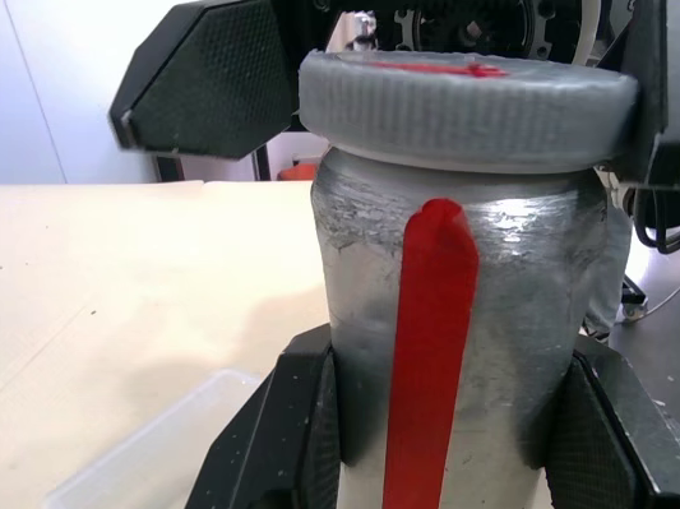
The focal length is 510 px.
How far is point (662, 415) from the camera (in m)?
0.07
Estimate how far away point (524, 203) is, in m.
0.06
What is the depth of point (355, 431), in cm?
8.3
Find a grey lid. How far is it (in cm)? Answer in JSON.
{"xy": [540, 118], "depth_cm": 5.7}
